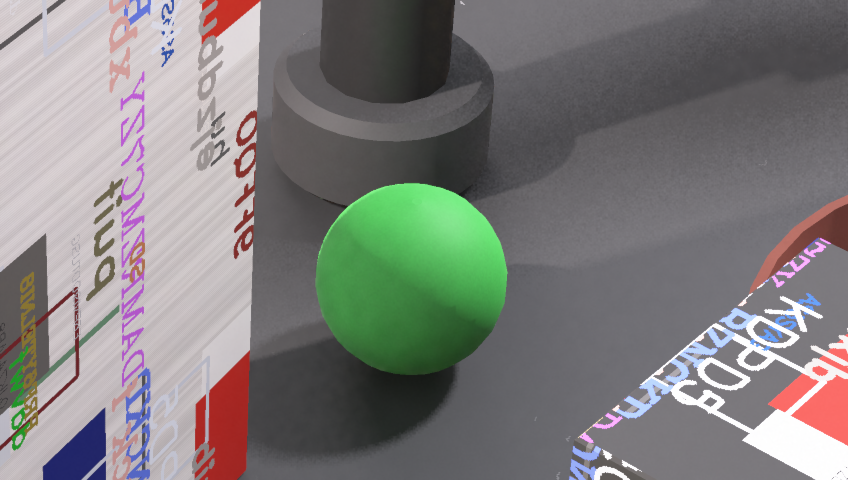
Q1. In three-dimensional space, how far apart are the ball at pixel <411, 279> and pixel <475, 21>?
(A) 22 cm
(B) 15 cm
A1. (A)

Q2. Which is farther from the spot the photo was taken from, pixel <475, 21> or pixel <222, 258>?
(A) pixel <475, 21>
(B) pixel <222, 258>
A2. (A)

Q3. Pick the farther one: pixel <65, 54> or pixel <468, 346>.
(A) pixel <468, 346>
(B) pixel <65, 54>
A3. (A)

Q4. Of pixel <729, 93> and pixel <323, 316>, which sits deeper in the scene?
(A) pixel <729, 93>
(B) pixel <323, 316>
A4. (A)

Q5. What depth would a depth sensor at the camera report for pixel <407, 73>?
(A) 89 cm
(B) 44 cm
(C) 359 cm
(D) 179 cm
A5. (A)

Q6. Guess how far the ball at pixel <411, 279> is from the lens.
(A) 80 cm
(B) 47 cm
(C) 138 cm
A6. (A)

